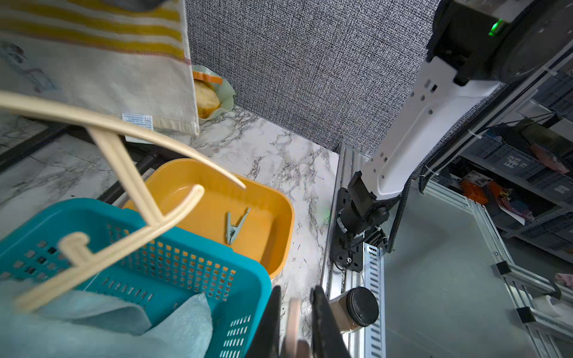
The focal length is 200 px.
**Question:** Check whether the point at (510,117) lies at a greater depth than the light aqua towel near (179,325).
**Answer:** yes

